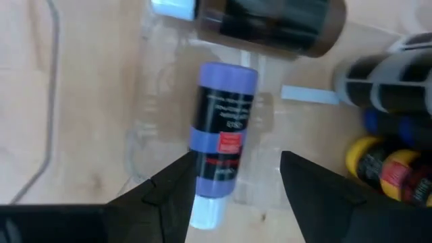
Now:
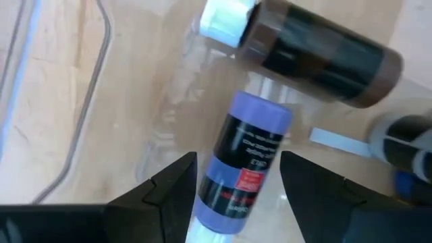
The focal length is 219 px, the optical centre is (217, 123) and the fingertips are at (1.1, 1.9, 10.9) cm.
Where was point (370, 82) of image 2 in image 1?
[321, 30]
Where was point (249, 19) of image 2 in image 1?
out of view
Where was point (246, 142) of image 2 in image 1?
[218, 107]
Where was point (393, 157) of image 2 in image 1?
[357, 98]
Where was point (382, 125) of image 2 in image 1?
[342, 71]
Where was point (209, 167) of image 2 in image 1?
[191, 139]
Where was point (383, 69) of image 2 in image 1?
[330, 15]
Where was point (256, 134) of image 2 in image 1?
[227, 98]
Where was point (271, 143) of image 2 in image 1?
[242, 104]
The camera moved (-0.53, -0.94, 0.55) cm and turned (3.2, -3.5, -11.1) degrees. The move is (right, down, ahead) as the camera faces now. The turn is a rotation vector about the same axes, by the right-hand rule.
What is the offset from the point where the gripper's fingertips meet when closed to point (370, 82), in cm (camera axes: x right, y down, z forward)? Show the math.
Same point in image 1: (321, 30)
Lens distortion: small
Without the rotation = (321, 30) rotated by (-3.2, 3.5, 11.1) degrees = (351, 64)
Parallax in x = 351 - 370 = -19 px
Pixels from centre = 351 - 217 = 134 px
Depth = (focal length * move right - pixels from centre * move ahead) / parallax = (219 * (-0.53) - 134 * 0.55) / (-19) = (-116.07 - 73.7) / (-19) = -189.77 / (-19) = 10.0 cm
Right of the camera = (x - centre x) * depth / focal length = (370 - 217) * 10.0 / 219 = 7.0 cm
Down from the camera = (y - centre y) * depth / focal length = (82 - 123) * 10.0 / 219 = -1.9 cm
From the fingertips = (right, down, depth) - fingertips = (7.0, -1.9, 10.0) - (1.1, 1.9, 10.9) = (5.9, -3.8, -0.9) cm
Between the fingers? no
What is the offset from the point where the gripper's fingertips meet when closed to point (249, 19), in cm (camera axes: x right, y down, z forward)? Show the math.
Same point in image 1: out of view, so can't triangulate
Depth ≈ 10.2 cm
Right of the camera = (x - centre x) * depth / focal length = (249 - 217) * 10.2 / 219 = 1.5 cm
Down from the camera = (y - centre y) * depth / focal length = (19 - 123) * 10.2 / 219 = -4.8 cm
From the fingertips = (right, down, depth) - fingertips = (1.5, -4.8, 10.2) - (1.1, 1.9, 10.9) = (0.4, -6.7, -0.7) cm
Between the fingers? no
